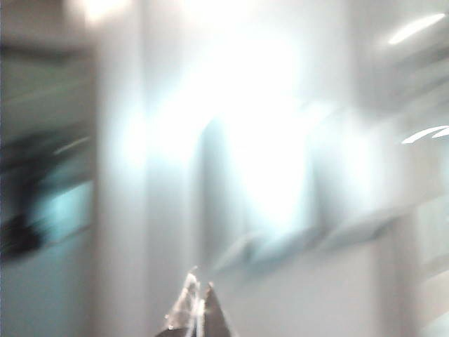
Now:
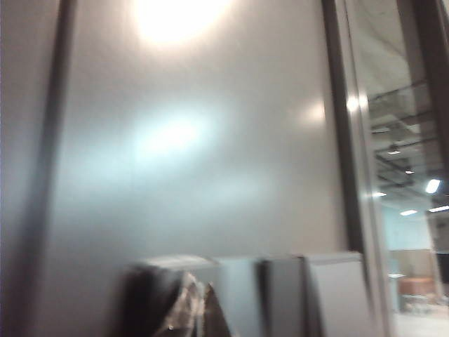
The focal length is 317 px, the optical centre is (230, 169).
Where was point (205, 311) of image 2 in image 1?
on the gripper
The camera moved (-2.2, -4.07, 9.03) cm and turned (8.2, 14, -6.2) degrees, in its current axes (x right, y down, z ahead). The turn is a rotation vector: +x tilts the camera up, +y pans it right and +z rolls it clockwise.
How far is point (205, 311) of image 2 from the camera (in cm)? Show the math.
Match in image 1: it moves with the camera, so can't triangulate
Depth by eye: about 8.3 cm
